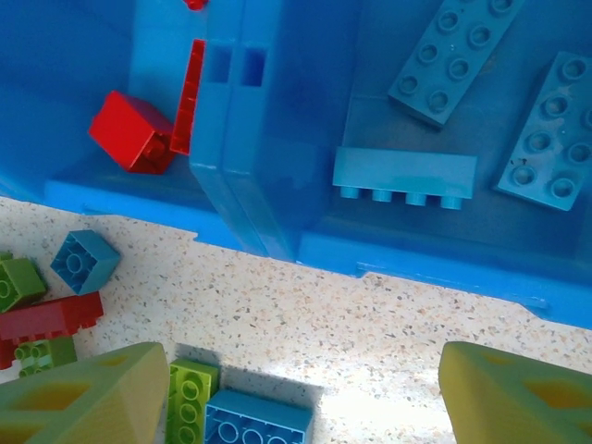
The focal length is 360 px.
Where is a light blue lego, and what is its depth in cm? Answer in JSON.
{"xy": [459, 41], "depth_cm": 16.9}
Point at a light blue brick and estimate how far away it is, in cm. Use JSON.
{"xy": [383, 171], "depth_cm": 16.9}
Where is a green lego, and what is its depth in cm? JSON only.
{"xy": [194, 381], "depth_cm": 23.3}
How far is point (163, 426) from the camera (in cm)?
25.6
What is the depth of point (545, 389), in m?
0.070
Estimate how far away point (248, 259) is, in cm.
23.1
